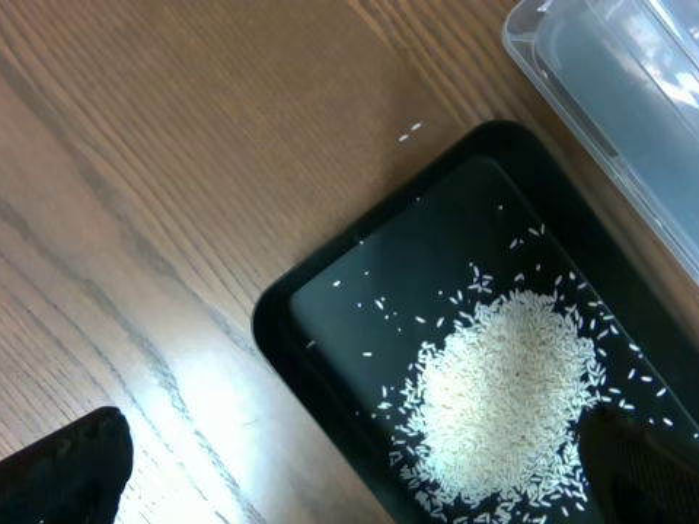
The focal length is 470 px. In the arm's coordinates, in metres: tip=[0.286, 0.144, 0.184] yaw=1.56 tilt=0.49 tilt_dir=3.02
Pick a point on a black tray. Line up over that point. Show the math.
Black tray: at (491, 191)
Spot straight below the gripper: (330, 330)
Offset right in the image ≈ 0.097 m
Offset up in the image ≈ 0.084 m
Image right, in the arm's axes = (cos(yaw), sin(yaw)) = (cos(1.56), sin(1.56)) = (0.011, 1.000)
Image up, in the arm's axes = (-sin(yaw), cos(yaw)) = (-1.000, 0.011)
Move = offset right * image right + offset up * image up = 0.097 * (0.011, 1.000) + 0.084 * (-1.000, 0.011) = (-0.083, 0.098) m
Target = tip + move = (0.286, 0.144) + (-0.083, 0.098) = (0.203, 0.242) m
Length of the move = sqrt((-0.083)^2 + 0.098^2) = 0.128 m
Lined up to begin with (within 0.02 m)? 0.128 >= 0.02, so no
